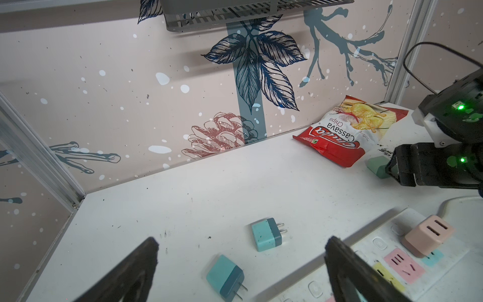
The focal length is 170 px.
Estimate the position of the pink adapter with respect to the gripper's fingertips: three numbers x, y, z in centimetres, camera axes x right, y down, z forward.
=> (25.9, 5.4, 13.2)
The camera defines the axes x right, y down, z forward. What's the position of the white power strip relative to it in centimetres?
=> (21.1, 14.4, 25.7)
